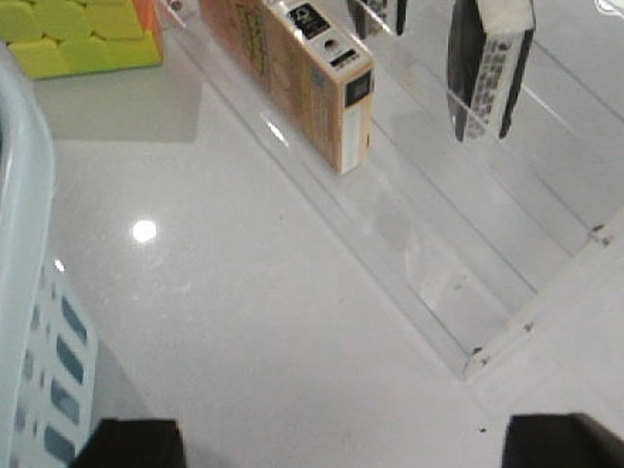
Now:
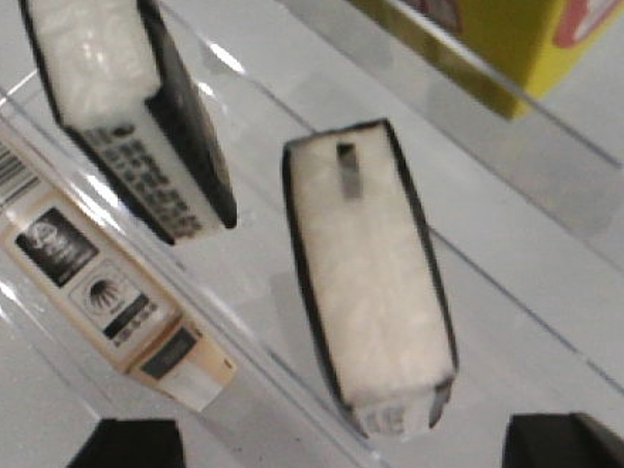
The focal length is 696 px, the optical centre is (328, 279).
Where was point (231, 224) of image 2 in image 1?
[400, 33]
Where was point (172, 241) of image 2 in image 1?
[364, 37]
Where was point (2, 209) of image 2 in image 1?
[278, 0]
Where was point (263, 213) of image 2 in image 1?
[394, 76]
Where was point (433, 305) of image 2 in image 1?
[530, 2]
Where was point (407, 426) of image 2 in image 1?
[498, 98]
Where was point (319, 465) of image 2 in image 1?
[412, 218]
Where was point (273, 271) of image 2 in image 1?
[396, 109]
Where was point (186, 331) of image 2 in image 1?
[370, 76]
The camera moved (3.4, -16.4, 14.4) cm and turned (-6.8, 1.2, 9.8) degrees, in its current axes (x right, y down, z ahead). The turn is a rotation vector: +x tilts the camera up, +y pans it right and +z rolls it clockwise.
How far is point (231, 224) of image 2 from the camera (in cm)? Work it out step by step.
Same point in image 1: (400, 33)
Lens distortion: small
With the camera's turn undone = (400, 33) rotated by (6.8, -1.2, -9.8) degrees = (336, -72)
Disparity in y = -72 − 224 = -296 px
Pixels from centre = -72 − 279 = -351 px
Depth = (focal length × move down − pixels from centre × move ahead) / disparity = (696 × (-16.4) − (-351) × 14.4) / (-296) = (-11414.4 − (-5054.4)) / (-296) = -6360 / (-296) = 21.5 cm
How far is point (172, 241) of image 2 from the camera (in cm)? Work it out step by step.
Same point in image 1: (364, 37)
Lens distortion: small
With the camera's turn undone = (364, 37) rotated by (6.8, -1.2, -9.8) degrees = (300, -61)
Disparity in y = -61 − 241 = -302 px
Pixels from centre = -61 − 279 = -340 px
Depth = (focal length × move down − pixels from centre × move ahead) / disparity = (696 × (-16.4) − (-340) × 14.4) / (-302) = (-11414.4 − (-4896)) / (-302) = -6518.4 / (-302) = 21.6 cm
